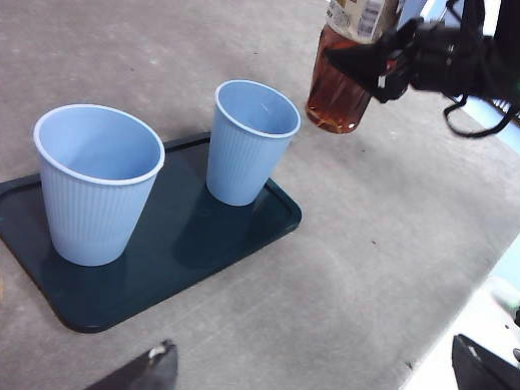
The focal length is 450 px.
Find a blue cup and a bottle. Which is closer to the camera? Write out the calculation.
Blue cup: pixel (255, 120), depth ≈ 47.2 cm
Bottle: pixel (336, 104), depth ≈ 60.7 cm
Compare the depths: 47.2 < 60.7
Answer: blue cup
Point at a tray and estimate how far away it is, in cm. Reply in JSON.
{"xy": [189, 235], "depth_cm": 43.4}
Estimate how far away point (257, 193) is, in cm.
50.1
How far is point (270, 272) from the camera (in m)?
0.453
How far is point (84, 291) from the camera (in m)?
0.355
